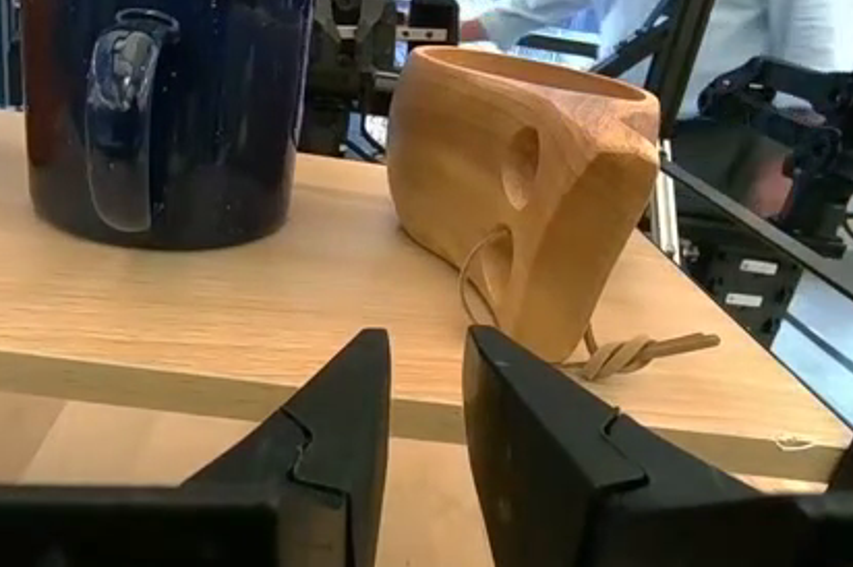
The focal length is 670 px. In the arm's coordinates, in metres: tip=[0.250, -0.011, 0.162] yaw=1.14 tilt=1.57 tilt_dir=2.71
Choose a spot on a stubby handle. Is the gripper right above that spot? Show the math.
Stubby handle: pixel (125, 52)
Spot straight below the gripper: (391, 530)
Offset right in the image ~ -0.076 m
Offset up in the image ~ 0.074 m
Image right, in the arm's axes = (cos(yaw), sin(yaw)) = (cos(1.14), sin(1.14)) = (0.418, 0.909)
Image up, in the arm's axes = (-sin(yaw), cos(yaw)) = (-0.909, 0.418)
Move = offset right * image right + offset up * image up = -0.076 * (0.418, 0.909) + 0.074 * (-0.909, 0.418) = (-0.099, -0.038) m
New position = tip + move = (0.250, -0.011) + (-0.099, -0.038) = (0.151, -0.049) m
Distance to move = sqrt((-0.099)**2 + (-0.038)**2) = 0.106 m
Lined up (within 0.02 m)? 0.106 >= 0.02, so no
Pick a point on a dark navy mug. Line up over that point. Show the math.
Dark navy mug: pixel (166, 19)
Spot straight below the gripper: (391, 530)
Offset right in the image ~ -0.071 m
Offset up in the image ~ 0.093 m
Image right, in the arm's axes = (cos(yaw), sin(yaw)) = (cos(1.14), sin(1.14)) = (0.418, 0.909)
Image up, in the arm's axes = (-sin(yaw), cos(yaw)) = (-0.909, 0.418)
Move = offset right * image right + offset up * image up = -0.071 * (0.418, 0.909) + 0.093 * (-0.909, 0.418) = (-0.114, -0.026) m
New position = tip + move = (0.250, -0.011) + (-0.114, -0.026) = (0.136, -0.037) m
Distance to move = sqrt((-0.114)**2 + (-0.026)**2) = 0.117 m
Lined up before the move (within 0.02 m)? 0.117 >= 0.02, so no
